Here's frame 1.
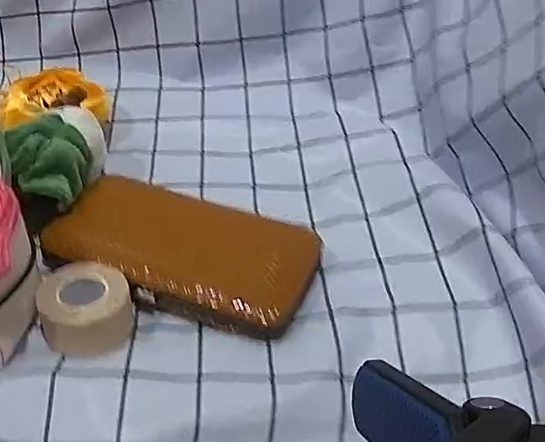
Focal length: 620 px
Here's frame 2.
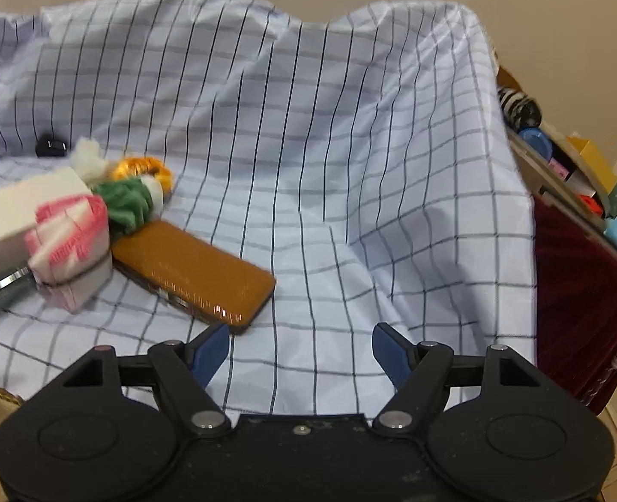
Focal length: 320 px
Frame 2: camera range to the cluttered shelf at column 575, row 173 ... 31.8 centimetres
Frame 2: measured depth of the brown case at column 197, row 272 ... 27.8 centimetres
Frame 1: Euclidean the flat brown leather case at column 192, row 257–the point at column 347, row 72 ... 23.0 centimetres
